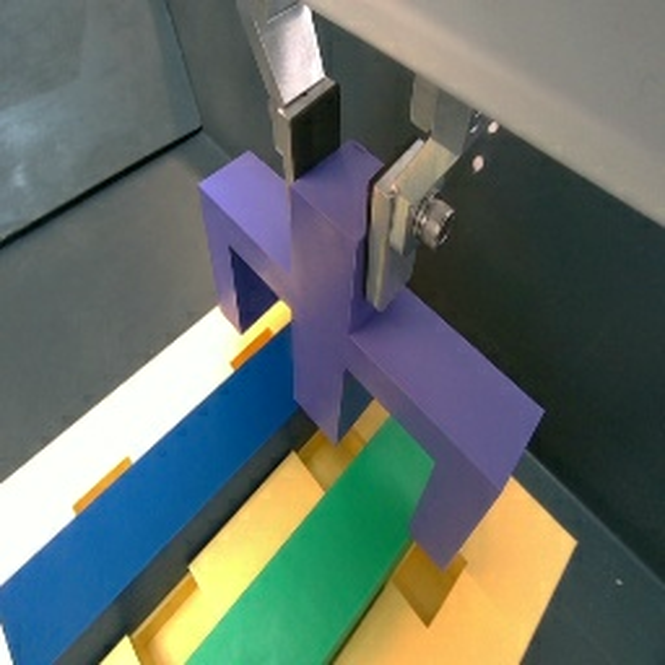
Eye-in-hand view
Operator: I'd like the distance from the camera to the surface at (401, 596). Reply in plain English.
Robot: Maybe 19.4 centimetres.
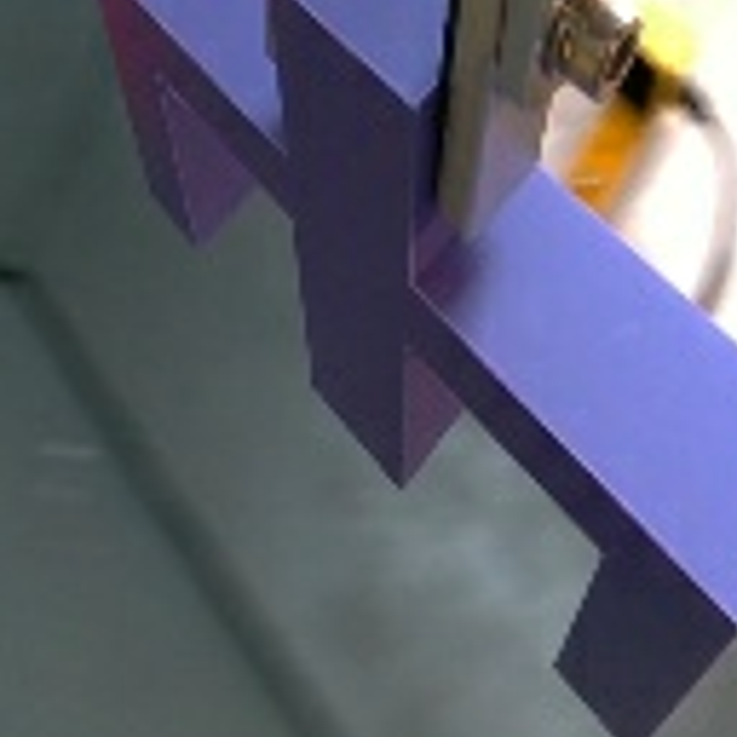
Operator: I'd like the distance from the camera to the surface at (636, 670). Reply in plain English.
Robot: Maybe 16.7 centimetres.
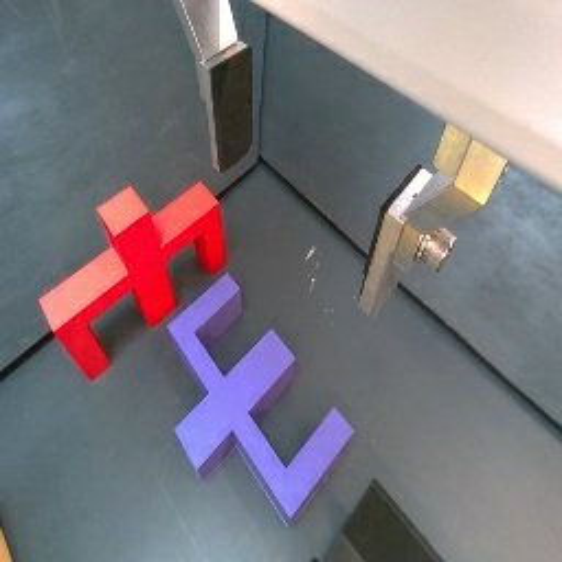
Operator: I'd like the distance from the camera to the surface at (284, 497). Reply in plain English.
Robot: Maybe 23.9 centimetres.
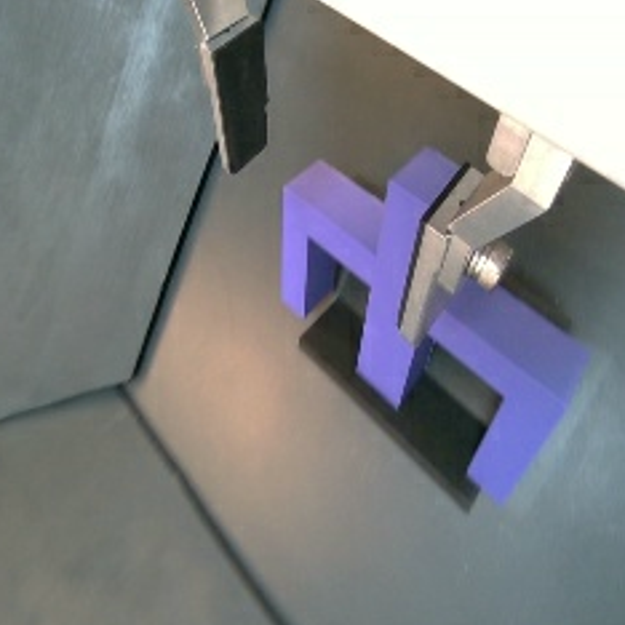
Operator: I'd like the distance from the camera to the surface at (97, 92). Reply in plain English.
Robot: Maybe 31.4 centimetres.
